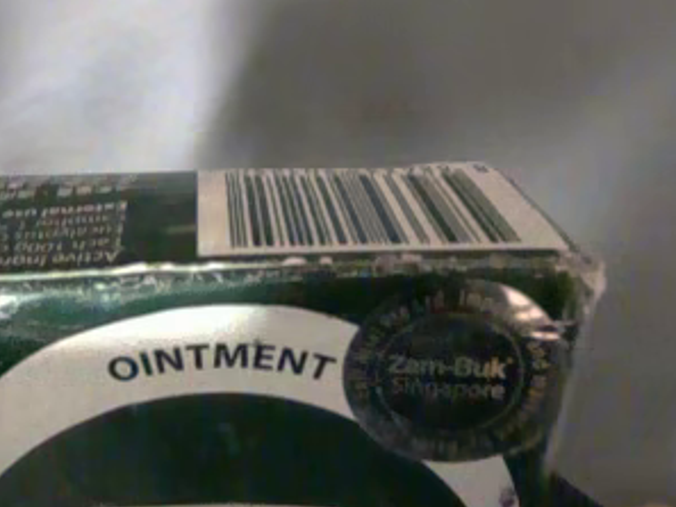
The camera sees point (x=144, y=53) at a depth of 151 mm.
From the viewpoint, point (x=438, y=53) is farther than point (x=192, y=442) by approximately 104 mm.
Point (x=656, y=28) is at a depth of 177 mm.
